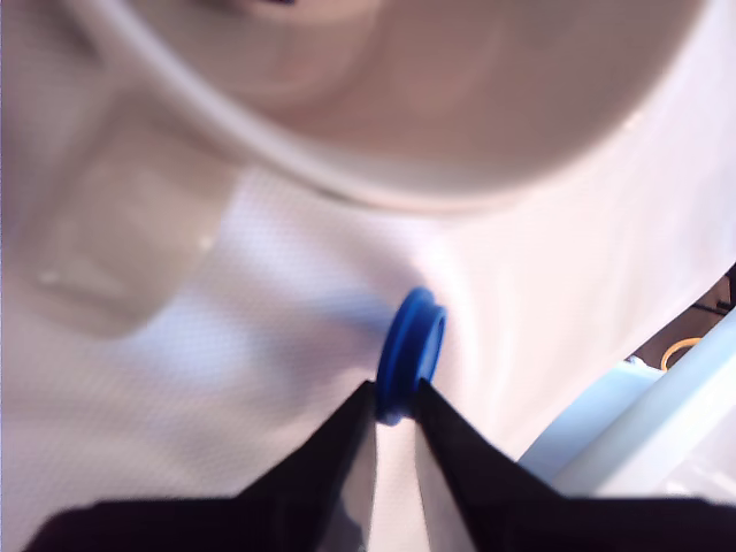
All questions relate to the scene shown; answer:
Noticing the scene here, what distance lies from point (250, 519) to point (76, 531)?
0.060 feet

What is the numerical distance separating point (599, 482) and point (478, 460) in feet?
0.70

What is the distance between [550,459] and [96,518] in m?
0.27

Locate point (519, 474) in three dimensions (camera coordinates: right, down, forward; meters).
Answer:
(0.024, 0.033, 0.085)

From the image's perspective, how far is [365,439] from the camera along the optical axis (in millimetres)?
105

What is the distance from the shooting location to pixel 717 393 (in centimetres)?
28.7

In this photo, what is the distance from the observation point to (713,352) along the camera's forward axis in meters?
0.30

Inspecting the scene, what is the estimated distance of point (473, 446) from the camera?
0.09m

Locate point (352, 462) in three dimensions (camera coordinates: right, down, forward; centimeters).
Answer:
(-0.3, 3.4, 9.3)

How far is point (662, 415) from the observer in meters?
0.28

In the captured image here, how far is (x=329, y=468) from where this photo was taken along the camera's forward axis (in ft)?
0.29

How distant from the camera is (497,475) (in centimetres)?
8.4

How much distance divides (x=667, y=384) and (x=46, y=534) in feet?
1.01

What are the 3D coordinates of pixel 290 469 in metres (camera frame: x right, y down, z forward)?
(-0.014, 0.033, 0.088)

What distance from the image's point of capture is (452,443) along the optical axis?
3.75 inches

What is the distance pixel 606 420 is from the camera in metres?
0.29
